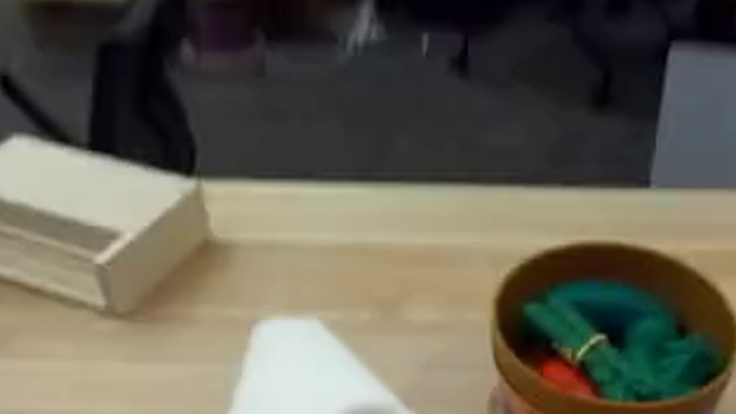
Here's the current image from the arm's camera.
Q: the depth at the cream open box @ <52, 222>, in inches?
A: Its depth is about 26.4 in.
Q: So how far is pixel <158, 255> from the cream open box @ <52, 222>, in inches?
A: Straight line: 3.2 in.
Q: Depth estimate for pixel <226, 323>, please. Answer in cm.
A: Close to 62.9 cm.
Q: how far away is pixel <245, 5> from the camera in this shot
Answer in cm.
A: Looks like 311.0 cm.
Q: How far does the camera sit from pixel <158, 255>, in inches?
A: Approximately 26.2 in.
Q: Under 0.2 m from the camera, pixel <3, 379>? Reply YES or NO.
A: NO
